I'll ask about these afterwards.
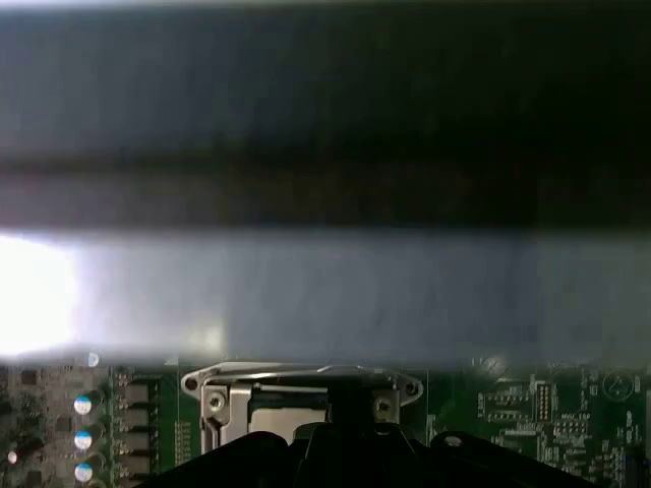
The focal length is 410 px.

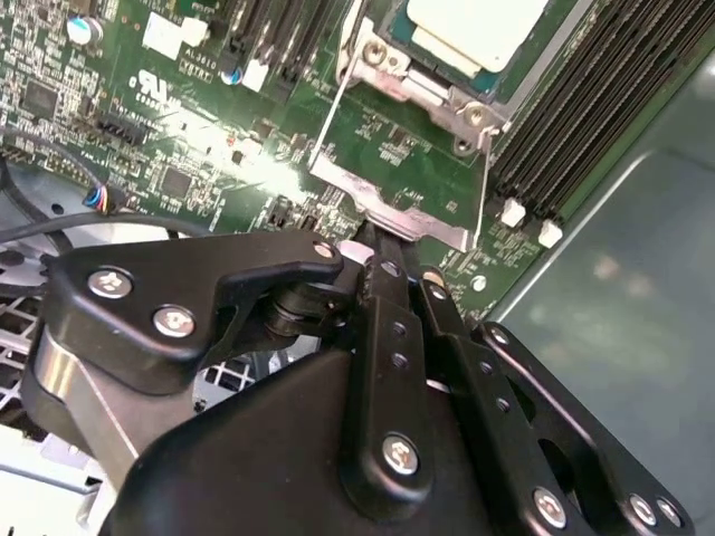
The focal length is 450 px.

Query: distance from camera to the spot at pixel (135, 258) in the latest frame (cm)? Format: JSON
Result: {"estimate_cm": 7.7}
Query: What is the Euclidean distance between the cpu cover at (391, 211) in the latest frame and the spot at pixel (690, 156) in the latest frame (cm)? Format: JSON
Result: {"estimate_cm": 11.1}
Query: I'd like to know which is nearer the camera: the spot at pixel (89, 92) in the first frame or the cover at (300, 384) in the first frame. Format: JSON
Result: {"estimate": "cover at (300, 384) in the first frame"}
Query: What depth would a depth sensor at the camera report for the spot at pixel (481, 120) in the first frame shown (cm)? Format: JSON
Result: {"estimate_cm": 19.5}
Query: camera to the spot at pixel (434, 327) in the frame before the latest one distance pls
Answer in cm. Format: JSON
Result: {"estimate_cm": 19.5}
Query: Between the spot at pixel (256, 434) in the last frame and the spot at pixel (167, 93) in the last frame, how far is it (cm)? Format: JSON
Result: {"estimate_cm": 15.7}
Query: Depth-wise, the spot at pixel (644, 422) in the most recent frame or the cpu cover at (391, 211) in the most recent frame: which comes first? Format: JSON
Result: {"estimate": "cpu cover at (391, 211) in the most recent frame"}
